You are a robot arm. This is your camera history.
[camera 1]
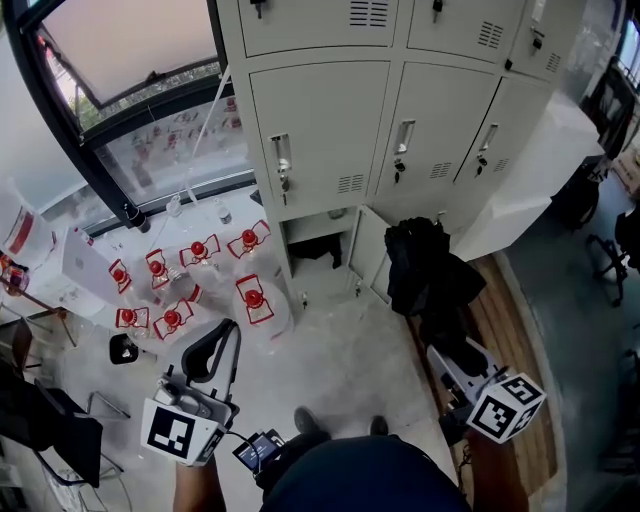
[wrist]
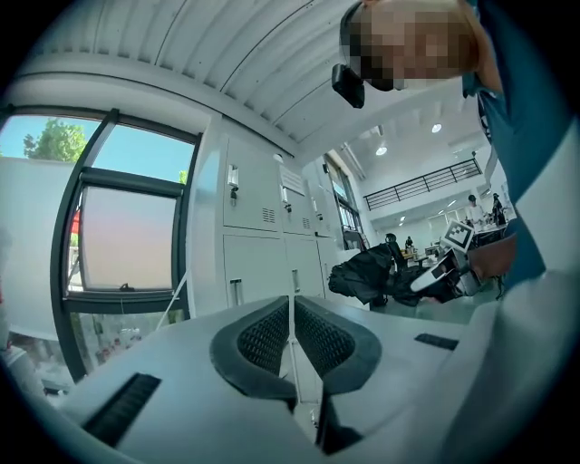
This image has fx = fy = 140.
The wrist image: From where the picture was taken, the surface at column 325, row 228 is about 1025 millimeters away.
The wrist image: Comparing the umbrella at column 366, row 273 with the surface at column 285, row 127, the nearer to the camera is the umbrella at column 366, row 273.
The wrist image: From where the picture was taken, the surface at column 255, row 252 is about 522 millimeters away.
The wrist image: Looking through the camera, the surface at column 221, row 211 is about 458 millimeters away.
